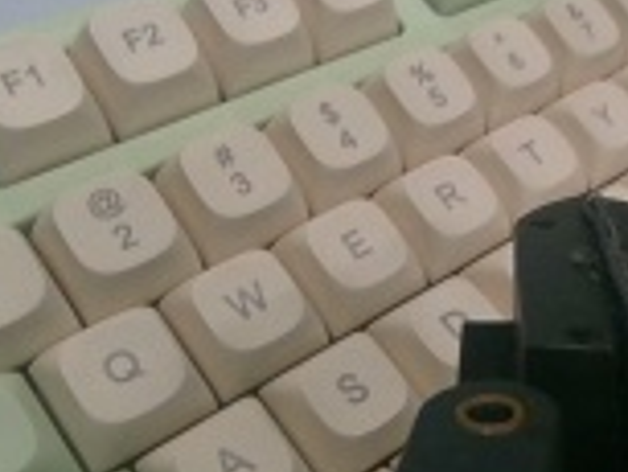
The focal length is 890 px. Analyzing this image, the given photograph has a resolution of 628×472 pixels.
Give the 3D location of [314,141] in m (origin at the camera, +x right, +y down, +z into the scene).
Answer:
(0.001, -0.015, 0.142)

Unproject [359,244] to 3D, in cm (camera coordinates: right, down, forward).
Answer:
(0.7, 0.1, 13.6)

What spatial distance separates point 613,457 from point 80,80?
98 millimetres

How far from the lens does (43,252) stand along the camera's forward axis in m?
0.131

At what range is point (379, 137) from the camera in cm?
14.5

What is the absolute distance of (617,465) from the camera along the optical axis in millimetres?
76

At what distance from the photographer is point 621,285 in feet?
0.274

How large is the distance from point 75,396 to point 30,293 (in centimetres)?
1.5

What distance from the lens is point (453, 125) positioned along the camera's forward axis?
0.492 ft

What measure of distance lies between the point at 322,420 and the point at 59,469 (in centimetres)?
3.2

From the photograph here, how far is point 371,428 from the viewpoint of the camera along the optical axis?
0.392 feet

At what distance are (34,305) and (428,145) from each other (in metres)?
0.065

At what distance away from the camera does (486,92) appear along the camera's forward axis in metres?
0.157

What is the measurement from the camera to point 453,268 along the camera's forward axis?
142 millimetres

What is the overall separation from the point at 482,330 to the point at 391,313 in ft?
0.129

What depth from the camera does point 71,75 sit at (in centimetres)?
14.1

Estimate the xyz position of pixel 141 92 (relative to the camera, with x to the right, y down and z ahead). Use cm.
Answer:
(-2.5, -2.2, 14.4)
